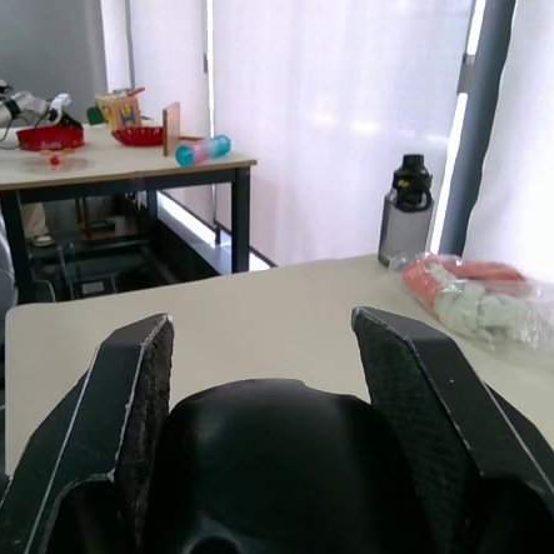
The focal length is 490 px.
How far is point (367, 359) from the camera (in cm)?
9.4
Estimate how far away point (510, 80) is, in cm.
93.0
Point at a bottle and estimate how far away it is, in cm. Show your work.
Pixel: (408, 203)
Edges: (402, 252), (414, 154)
Apparent span = √((414 - 402)² + (252 - 154)²) = 99 px
Actual span ≈ 17.9 cm
Depth = focal length × actual span / apparent span = 490 × 17.9 / 99 = 88.6 cm
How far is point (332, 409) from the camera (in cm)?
8.1
